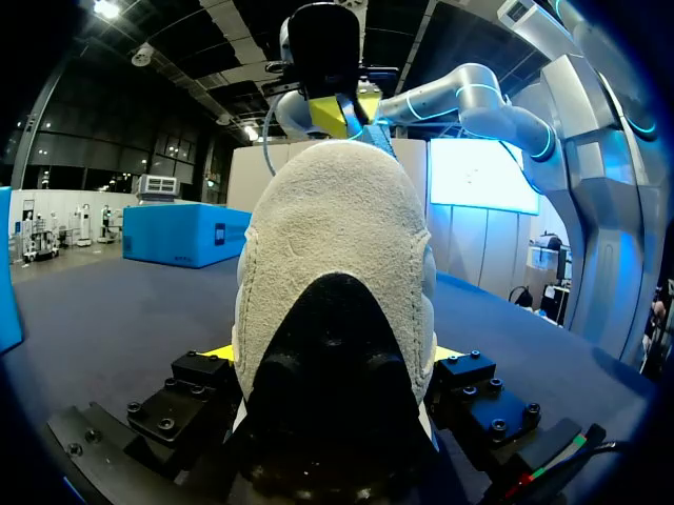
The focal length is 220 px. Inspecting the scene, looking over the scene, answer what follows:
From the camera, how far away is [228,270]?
43.7cm

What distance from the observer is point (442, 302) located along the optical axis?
13.19 inches

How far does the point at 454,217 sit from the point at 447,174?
0.524 m

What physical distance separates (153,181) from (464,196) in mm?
3754

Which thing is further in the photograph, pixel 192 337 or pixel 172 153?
pixel 172 153

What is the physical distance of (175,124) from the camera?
13.365 feet

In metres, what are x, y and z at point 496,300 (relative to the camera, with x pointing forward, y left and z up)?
(0.345, -0.314, -0.083)

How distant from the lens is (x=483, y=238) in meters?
2.049

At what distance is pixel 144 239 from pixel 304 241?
578 mm

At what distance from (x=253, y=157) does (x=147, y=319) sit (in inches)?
112.13

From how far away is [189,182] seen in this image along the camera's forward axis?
5.102 meters

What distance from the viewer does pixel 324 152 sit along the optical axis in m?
0.073

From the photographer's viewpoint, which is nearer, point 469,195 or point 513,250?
point 469,195

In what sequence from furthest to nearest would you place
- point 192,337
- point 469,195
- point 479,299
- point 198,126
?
point 198,126, point 469,195, point 479,299, point 192,337

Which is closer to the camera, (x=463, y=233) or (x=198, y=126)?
(x=463, y=233)

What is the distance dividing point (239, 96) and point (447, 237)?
582.5 cm

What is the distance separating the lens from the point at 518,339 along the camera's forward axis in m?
0.184

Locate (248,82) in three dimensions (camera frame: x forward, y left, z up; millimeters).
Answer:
(3786, 2082, 4185)

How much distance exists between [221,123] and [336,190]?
717.8 centimetres

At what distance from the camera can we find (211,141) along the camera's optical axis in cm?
523.9

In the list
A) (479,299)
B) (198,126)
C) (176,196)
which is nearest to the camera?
(479,299)

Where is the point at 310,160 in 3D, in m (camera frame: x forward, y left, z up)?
(0.073, 0.009, 0.034)

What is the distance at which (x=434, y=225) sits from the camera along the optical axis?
2.071 metres
